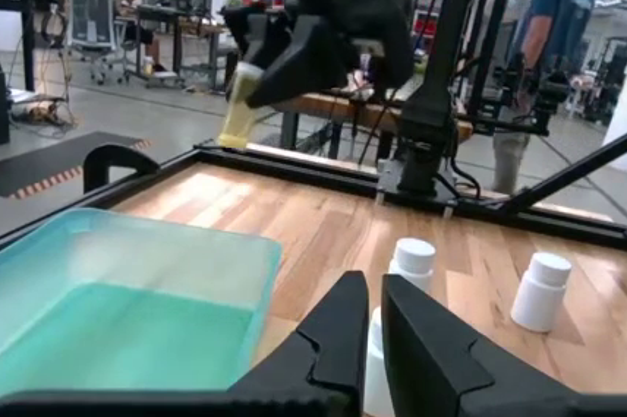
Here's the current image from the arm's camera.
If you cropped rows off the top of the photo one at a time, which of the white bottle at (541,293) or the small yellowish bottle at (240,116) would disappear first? the small yellowish bottle
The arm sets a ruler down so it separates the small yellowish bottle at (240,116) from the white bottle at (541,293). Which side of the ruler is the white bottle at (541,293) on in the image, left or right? right
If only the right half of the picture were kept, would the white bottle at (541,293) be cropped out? no
